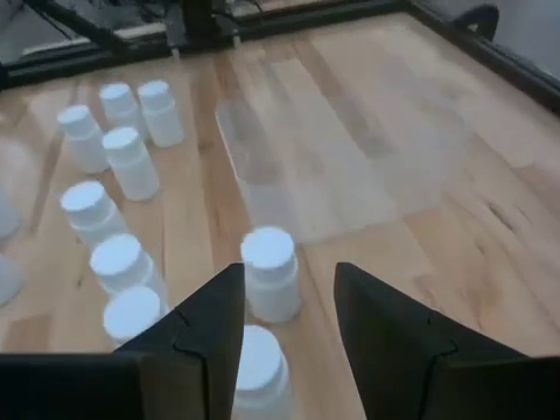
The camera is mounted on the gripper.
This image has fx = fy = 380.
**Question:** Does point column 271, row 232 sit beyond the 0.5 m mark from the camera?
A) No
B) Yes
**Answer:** A

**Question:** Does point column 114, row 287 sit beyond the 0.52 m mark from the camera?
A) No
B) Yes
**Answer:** A

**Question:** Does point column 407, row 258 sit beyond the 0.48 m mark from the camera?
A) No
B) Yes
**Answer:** A

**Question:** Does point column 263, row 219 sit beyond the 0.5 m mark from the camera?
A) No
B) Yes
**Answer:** A

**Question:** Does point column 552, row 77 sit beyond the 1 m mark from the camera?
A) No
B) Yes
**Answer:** A

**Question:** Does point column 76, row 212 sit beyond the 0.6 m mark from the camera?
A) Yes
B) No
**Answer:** B

